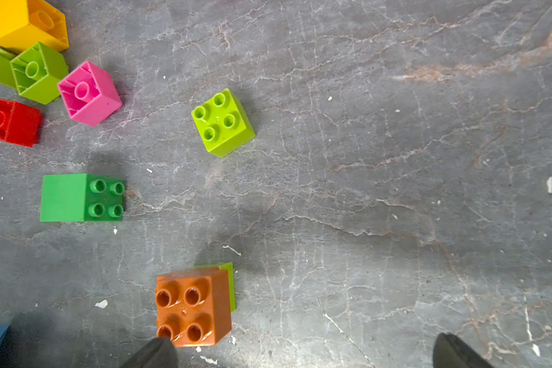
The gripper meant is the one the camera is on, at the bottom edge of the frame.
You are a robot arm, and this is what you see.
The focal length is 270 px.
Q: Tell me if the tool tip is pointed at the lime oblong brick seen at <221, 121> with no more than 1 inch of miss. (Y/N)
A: N
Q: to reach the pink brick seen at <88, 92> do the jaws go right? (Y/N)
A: N
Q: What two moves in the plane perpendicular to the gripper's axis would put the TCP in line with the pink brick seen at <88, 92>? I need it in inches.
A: Move 6.6 inches left and 2.3 inches up.
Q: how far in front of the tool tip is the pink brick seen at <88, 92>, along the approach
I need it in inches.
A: 6.1 inches or so.
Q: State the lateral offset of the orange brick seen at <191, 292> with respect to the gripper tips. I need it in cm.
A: My estimate is 5.8 centimeters left.
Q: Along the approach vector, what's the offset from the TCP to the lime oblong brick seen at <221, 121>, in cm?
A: Roughly 12.5 centimeters.
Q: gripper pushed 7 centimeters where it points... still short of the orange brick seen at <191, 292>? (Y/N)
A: N
